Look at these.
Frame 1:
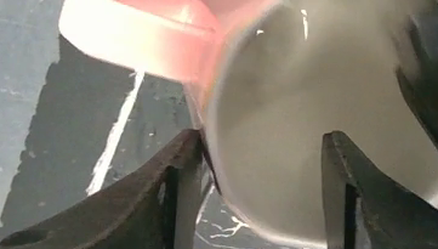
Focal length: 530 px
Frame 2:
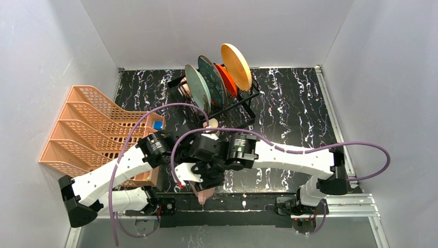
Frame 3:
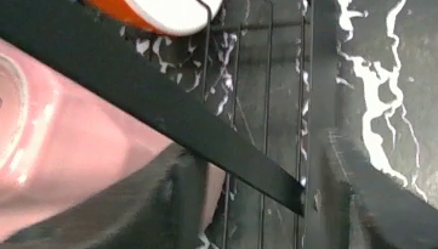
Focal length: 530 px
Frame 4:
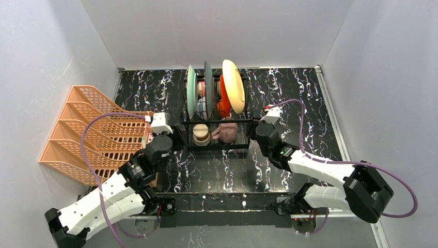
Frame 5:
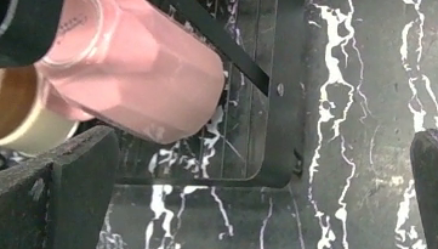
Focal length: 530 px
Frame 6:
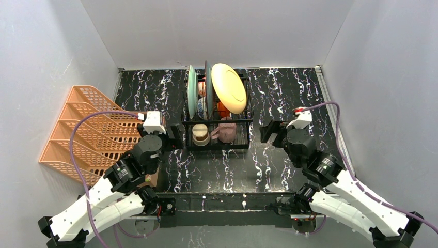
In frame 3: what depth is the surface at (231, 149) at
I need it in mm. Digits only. 151
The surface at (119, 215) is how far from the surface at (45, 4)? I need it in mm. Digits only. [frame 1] 279
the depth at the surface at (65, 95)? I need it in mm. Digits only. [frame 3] 183
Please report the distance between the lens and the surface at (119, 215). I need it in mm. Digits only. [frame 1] 87
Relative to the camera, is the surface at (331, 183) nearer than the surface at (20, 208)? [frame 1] yes
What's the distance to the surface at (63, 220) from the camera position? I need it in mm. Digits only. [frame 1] 89
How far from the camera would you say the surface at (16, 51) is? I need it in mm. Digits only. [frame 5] 170
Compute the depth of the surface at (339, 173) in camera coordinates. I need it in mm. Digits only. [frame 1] 107
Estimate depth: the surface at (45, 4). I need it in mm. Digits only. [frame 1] 336
